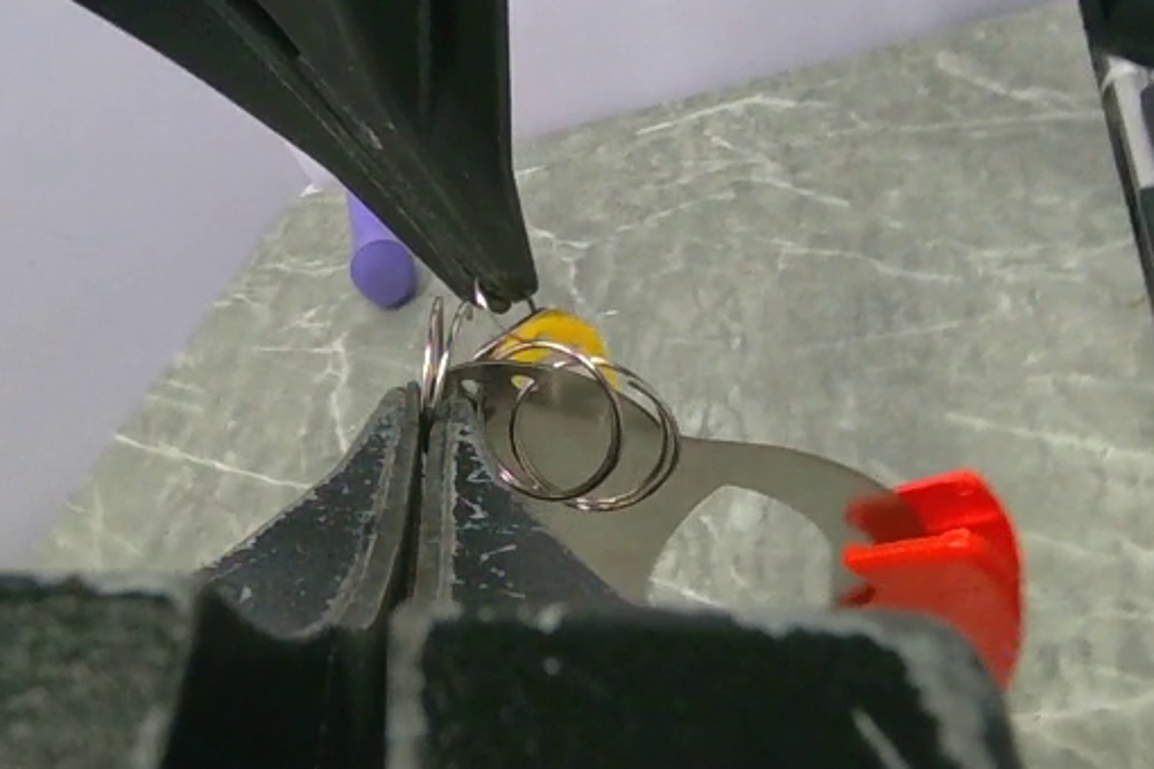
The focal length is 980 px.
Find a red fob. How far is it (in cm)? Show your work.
Location: (933, 557)
Opposite edges: (858, 580), (1021, 580)
Apparent size = 1021 - 858 = 163 px
Physical size ~ 2.4 cm
Distance from the camera = focal length * physical size / apparent size = 980 * 2.4 / 163 = 14.4 cm
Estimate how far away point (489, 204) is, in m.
0.190
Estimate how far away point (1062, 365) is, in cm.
43.4
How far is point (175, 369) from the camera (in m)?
0.835
